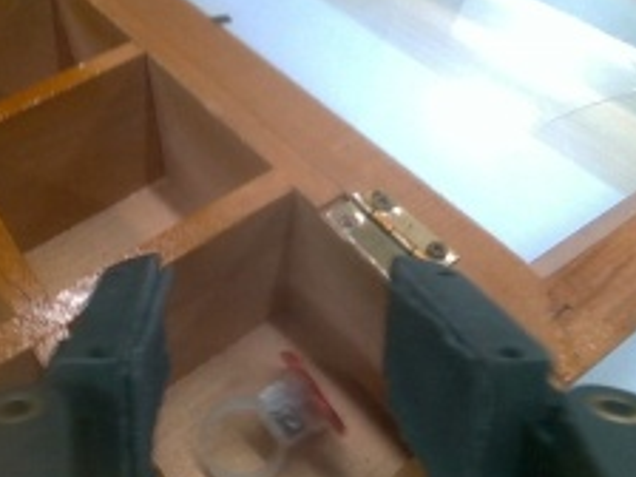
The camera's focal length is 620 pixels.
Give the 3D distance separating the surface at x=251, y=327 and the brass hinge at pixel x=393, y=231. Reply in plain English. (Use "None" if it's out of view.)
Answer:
My estimate is 5.3 centimeters.
